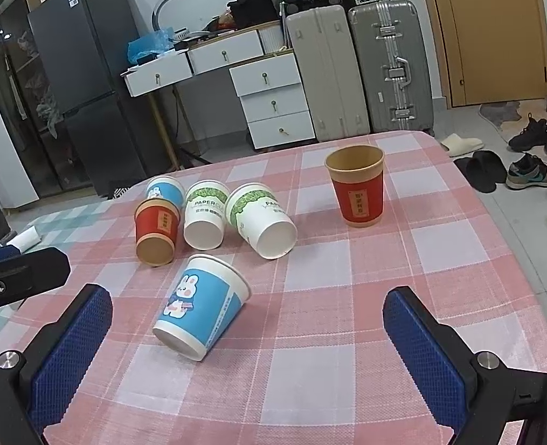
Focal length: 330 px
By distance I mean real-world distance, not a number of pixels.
Q1. Distance between the spot at column 181, row 128 and the spot at column 16, row 369 please
A1. 91.7 inches

Q2. If you stretched a string from the spot at column 333, row 81 straight to the spot at column 430, row 302, how long would it be?
A2. 58.4 inches

Q3. distance from camera to the spot at column 39, row 219?
A3. 41.3 inches

Q4. Which one is closer up, the spot at column 181, row 128 or the spot at column 441, row 336?
A4. The spot at column 441, row 336

Q5. is the spot at column 333, row 81 closer than 40 inches to the camera
A5. No

Q6. please estimate depth for the spot at column 430, row 302
A6. 11.0 inches

